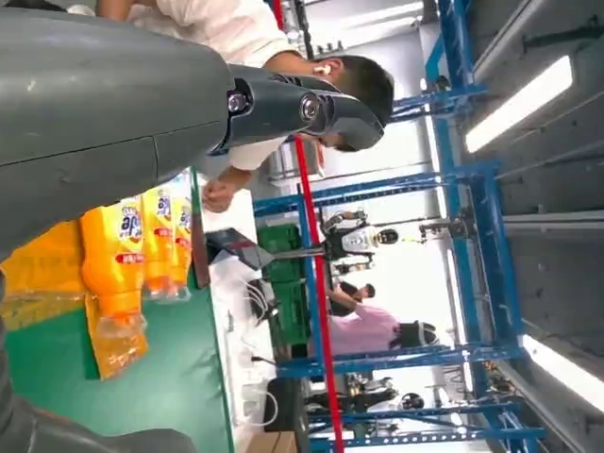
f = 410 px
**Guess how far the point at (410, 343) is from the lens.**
About 2.45 meters.

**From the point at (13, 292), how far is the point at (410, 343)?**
About 2.34 meters.

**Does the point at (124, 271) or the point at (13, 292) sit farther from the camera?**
The point at (124, 271).

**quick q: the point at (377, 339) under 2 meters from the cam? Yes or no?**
No.

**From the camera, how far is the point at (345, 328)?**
About 2.45 meters.

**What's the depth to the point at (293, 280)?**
About 2.25 meters.

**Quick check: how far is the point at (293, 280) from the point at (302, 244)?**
About 0.21 meters.

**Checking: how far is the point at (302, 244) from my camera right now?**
About 2.29 meters.

